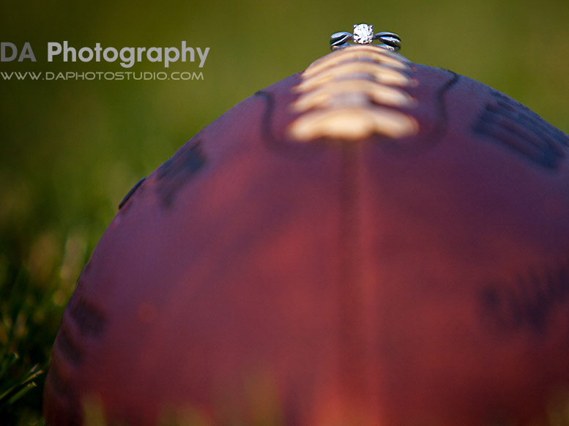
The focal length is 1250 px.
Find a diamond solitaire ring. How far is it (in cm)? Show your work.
Location: (366, 37)
Edge pixels: (331, 36), (400, 40)
Span in the image = sqrt((400 - 331)**2 + (40 - 36)**2) = 69 px
Physical span ~ 2.0 cm
Depth = focal length * physical span / span in the image = 1250 * 2.0 / 69 = 36.2 cm
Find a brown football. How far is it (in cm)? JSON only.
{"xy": [377, 271], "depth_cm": 30.6}
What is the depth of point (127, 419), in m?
0.314
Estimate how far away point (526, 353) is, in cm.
30.7
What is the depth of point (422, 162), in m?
0.318
